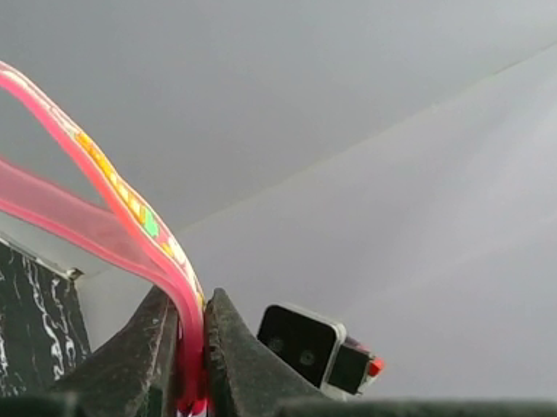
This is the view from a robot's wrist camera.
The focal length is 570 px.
**Tell me by how much the spot at pixel <249, 160> is farther from the camera than the spot at pixel <208, 5>.**
0.252 m behind.

**how far away is the spot at pixel <271, 257> from the spot at pixel <83, 259>**
They're about 0.307 m apart.

**I want to know how far the spot at pixel <409, 127> is from the spot at pixel <389, 159>.**
Looks like 0.062 m.

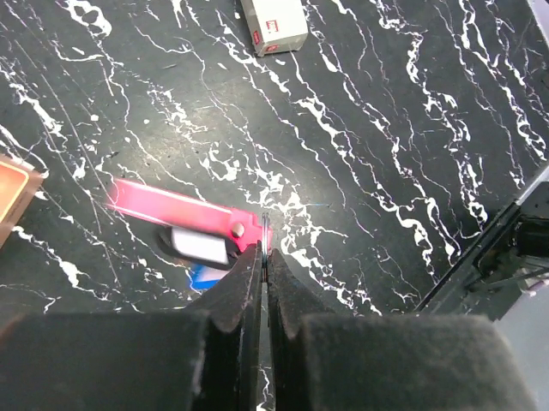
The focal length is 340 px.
**how far away is the spot at pixel <483, 171> from the spot at pixel <189, 33>**
They're about 0.451 m apart.

**I want to know how far the spot at pixel <255, 275> is from the spot at pixel <334, 101>.**
Looks like 0.355 m.

